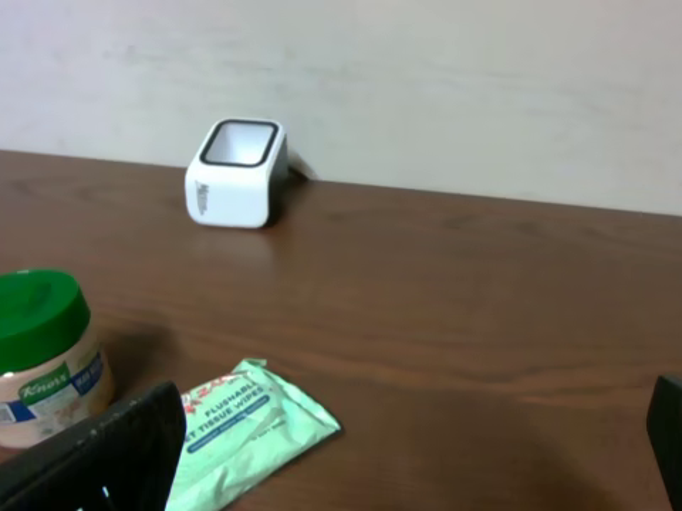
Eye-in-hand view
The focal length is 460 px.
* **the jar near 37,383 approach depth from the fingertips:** 4.4 in.
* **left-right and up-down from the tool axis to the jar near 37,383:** Left 7.6 in, down 3.4 in.
